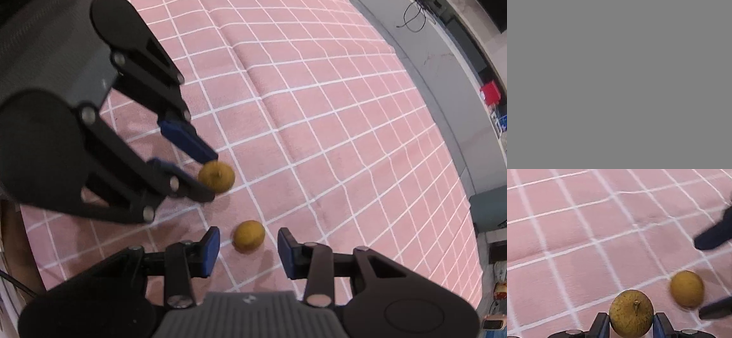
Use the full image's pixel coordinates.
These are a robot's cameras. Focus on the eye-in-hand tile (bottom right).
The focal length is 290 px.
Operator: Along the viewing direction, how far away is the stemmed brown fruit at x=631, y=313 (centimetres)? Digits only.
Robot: 15.5
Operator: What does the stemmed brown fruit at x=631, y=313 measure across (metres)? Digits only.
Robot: 0.027
